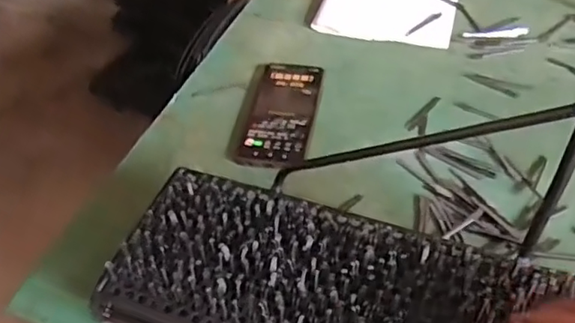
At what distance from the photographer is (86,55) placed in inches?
66.52

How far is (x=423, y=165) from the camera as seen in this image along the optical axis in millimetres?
617

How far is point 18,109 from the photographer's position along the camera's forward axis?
5.197 feet

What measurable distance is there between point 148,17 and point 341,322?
122.0 cm

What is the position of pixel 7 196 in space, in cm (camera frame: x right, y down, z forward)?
(-65.3, 8.3, 139.4)

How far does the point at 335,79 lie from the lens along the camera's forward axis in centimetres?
71.4

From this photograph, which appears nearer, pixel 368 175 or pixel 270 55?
pixel 368 175

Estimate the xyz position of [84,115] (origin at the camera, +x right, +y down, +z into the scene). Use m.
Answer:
(-0.531, -0.121, 1.563)

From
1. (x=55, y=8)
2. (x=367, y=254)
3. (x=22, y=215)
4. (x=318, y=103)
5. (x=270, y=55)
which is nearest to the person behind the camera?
(x=367, y=254)

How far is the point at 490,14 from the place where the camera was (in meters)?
0.793

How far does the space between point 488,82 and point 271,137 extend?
0.270m

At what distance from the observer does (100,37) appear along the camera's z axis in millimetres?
1709

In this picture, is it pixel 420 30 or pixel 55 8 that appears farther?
pixel 55 8

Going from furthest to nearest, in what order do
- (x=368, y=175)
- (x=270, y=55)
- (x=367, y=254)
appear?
(x=270, y=55) → (x=368, y=175) → (x=367, y=254)

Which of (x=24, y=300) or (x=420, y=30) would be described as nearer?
(x=24, y=300)

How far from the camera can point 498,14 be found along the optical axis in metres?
0.793

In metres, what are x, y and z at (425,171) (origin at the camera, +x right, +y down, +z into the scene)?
(0.142, 0.011, 0.611)

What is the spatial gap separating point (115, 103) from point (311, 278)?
1218 millimetres

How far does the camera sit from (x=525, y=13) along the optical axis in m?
0.789

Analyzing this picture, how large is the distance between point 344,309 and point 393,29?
0.468 metres

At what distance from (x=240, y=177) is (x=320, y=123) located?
0.110 m

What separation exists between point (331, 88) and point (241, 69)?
0.121 metres

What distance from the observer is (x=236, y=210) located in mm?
481
